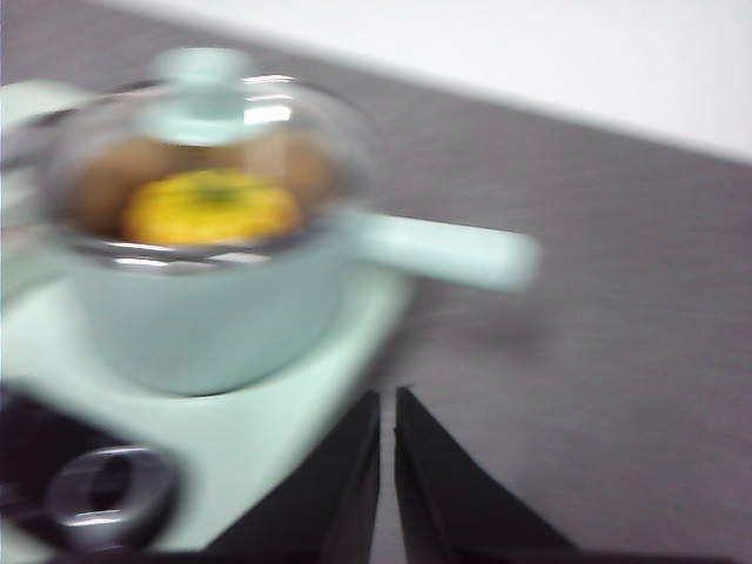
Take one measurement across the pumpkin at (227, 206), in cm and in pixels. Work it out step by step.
Actual span ≈ 9.2 cm
Opposite edges: (128, 206), (294, 206)
Span in the image = 294 - 128 = 166 px
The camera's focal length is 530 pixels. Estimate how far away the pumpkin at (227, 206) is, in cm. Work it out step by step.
Depth = focal length × actual span / span in the image = 530 × 9.2 / 166 = 29.4 cm
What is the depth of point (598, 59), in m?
0.60
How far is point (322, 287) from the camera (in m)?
0.25
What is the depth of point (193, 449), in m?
0.24
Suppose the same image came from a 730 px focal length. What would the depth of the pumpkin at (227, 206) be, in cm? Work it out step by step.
Depth = focal length × actual span / span in the image = 730 × 9.2 / 166 = 40.5 cm
